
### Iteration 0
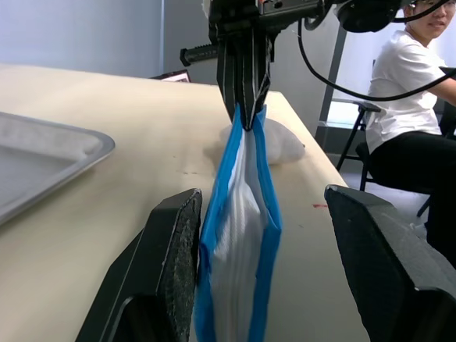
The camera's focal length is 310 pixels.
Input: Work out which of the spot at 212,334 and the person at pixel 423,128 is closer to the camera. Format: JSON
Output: {"estimate": "spot at 212,334"}
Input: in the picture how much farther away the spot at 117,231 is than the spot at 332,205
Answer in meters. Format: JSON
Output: {"estimate_m": 0.110}
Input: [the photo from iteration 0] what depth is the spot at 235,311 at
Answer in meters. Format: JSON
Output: {"estimate_m": 0.096}

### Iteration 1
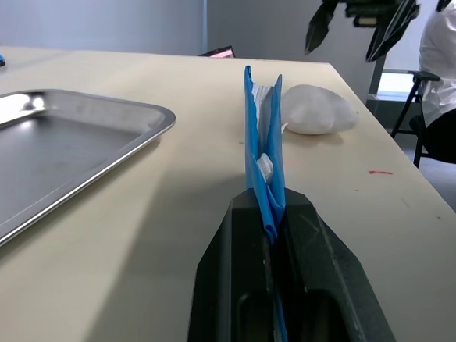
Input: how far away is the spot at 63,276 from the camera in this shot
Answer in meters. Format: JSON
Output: {"estimate_m": 0.160}

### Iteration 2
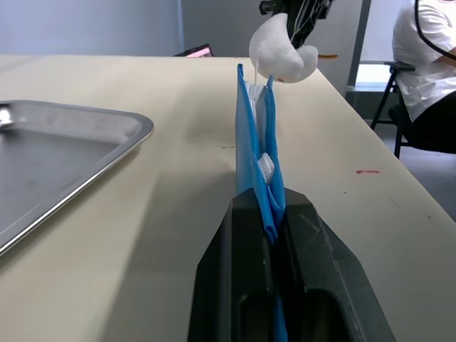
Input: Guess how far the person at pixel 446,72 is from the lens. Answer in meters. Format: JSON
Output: {"estimate_m": 1.062}
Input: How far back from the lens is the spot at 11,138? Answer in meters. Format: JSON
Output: {"estimate_m": 0.320}
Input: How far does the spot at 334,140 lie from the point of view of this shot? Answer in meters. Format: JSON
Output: {"estimate_m": 0.306}
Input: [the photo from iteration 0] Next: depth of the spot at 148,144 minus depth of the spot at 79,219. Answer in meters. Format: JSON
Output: {"estimate_m": 0.134}
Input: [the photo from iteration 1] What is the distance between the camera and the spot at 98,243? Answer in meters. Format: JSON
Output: {"estimate_m": 0.181}
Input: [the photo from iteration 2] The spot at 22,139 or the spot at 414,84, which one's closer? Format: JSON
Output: {"estimate": "spot at 22,139"}
